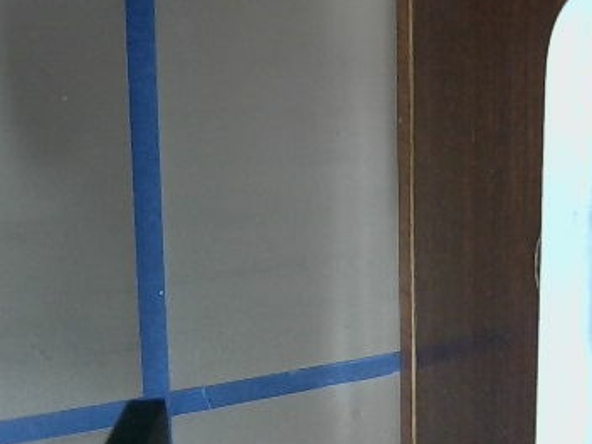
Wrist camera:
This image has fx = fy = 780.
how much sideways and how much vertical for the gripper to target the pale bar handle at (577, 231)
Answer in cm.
3.7 cm to the right and 3.7 cm up.
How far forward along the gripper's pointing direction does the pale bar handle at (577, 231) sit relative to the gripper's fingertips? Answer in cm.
About 0.6 cm.
